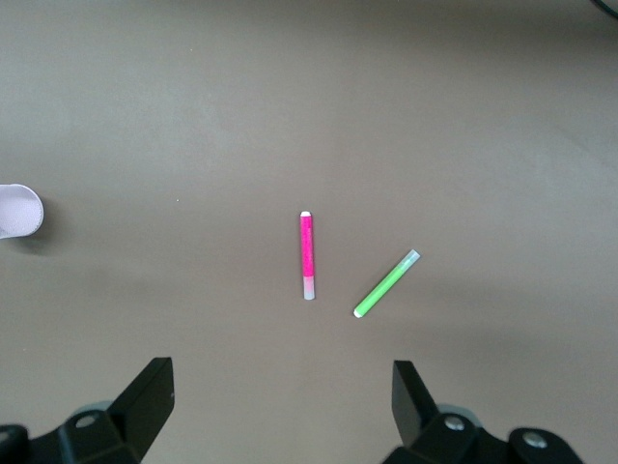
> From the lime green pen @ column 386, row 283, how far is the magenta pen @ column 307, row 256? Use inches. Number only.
4.9
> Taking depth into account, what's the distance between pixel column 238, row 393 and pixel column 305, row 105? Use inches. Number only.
18.2
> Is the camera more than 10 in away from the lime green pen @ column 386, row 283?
yep
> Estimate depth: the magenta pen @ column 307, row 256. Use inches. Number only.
22.0
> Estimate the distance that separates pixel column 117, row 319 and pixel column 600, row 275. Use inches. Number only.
29.4
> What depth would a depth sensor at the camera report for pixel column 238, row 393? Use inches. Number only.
23.8
